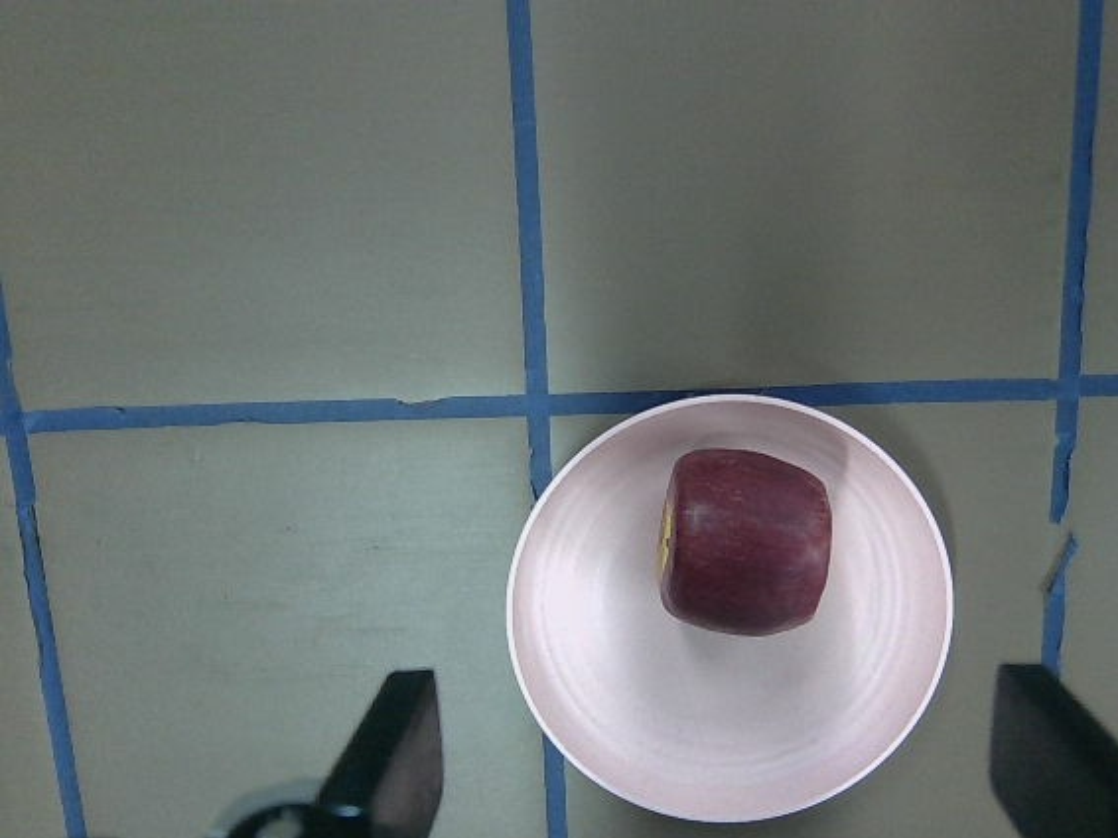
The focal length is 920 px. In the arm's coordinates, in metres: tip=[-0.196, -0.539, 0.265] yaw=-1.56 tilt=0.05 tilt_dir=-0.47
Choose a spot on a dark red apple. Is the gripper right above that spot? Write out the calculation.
Dark red apple: pixel (746, 517)
Where the gripper would land: (676, 485)
Gap right in the image ≈ 0.026 m
Gap up in the image ≈ -0.010 m
Image right, in the arm's axes = (cos(yaw), sin(yaw)) = (cos(-1.56), sin(-1.56)) = (0.011, -1.000)
Image up, in the arm's axes = (-sin(yaw), cos(yaw)) = (1.000, 0.011)
Move = gap right * image right + gap up * image up = 0.026 * (0.011, -1.000) + (-0.010) * (1.000, 0.011) = (-0.010, -0.026) m
Target = tip + move = (-0.196, -0.539) + (-0.010, -0.026) = (-0.206, -0.565) m
Distance to move = sqrt((-0.010)^2 + (-0.026)^2) = 0.028 m
Lined up (within 0.02 m)? 0.028 >= 0.02, so no
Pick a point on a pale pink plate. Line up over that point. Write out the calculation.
Pale pink plate: pixel (698, 724)
Where the gripper would land: (676, 485)
Gap right in the image ≈ 0.011 m
Gap up in the image ≈ -0.126 m
Image right, in the arm's axes = (cos(yaw), sin(yaw)) = (cos(-1.56), sin(-1.56)) = (0.011, -1.000)
Image up, in the arm's axes = (-sin(yaw), cos(yaw)) = (1.000, 0.011)
Move = gap right * image right + gap up * image up = 0.011 * (0.011, -1.000) + (-0.126) * (1.000, 0.011) = (-0.126, -0.012) m
Target = tip + move = (-0.196, -0.539) + (-0.126, -0.012) = (-0.322, -0.551) m
Distance to move = sqrt((-0.126)^2 + (-0.012)^2) = 0.127 m
Lined up already (within 0.02 m)? 0.127 >= 0.02, so no
